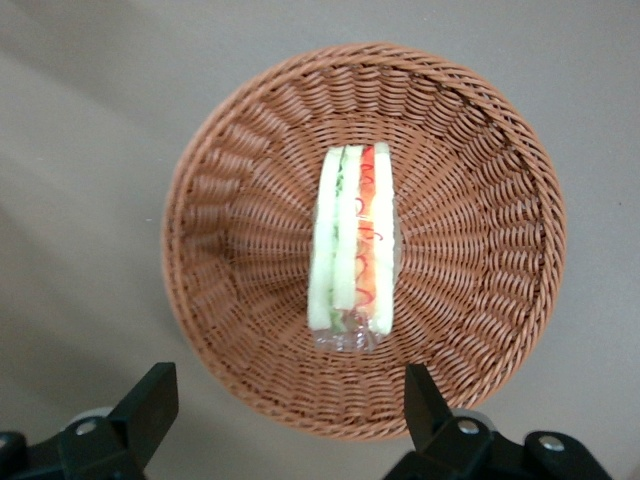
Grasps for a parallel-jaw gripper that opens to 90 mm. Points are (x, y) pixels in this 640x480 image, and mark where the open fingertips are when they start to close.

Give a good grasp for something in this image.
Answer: [[294, 236], [414, 236]]

